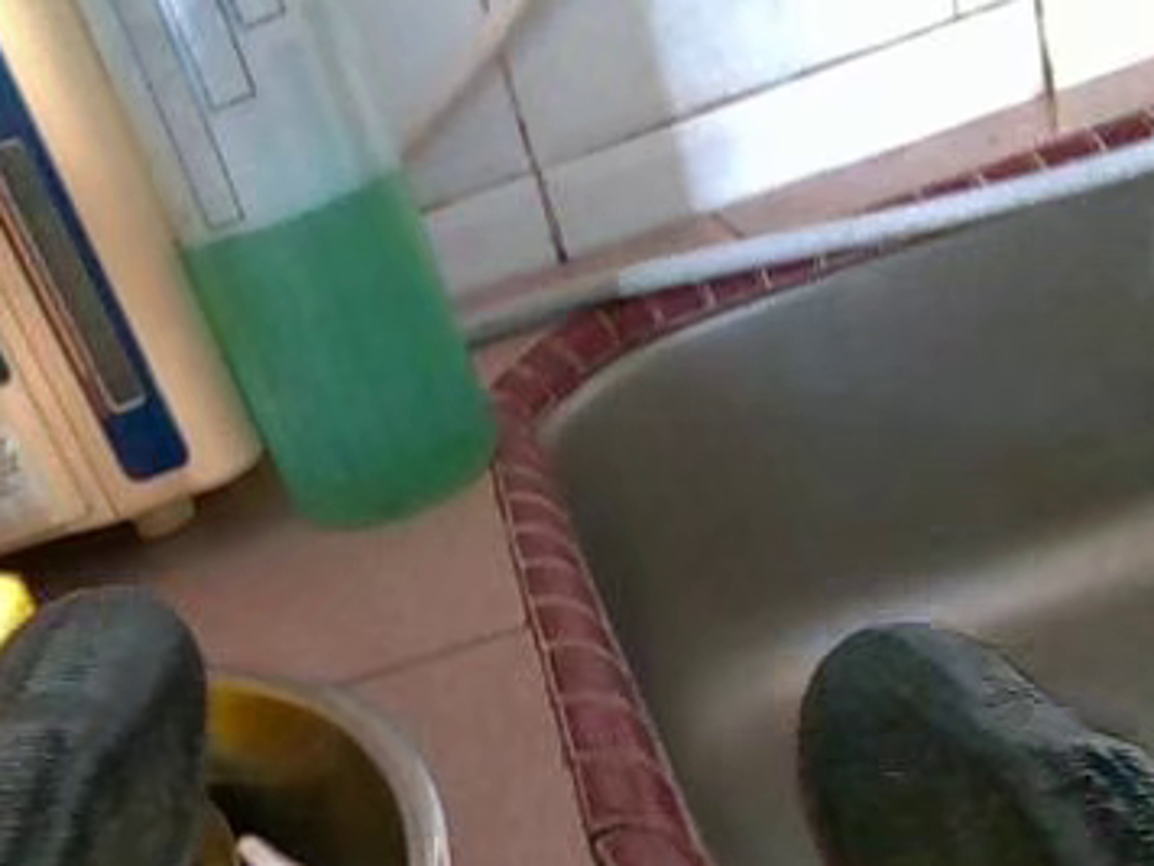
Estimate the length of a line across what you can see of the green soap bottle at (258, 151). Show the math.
Physical size ≈ 5.4 cm
Opposite edges: (163, 189), (371, 106)
Size in pixels = √((371 − 163)² + (189 − 106)²) = 224 px
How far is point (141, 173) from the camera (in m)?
0.312
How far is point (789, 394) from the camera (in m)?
0.433
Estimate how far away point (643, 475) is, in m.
0.429
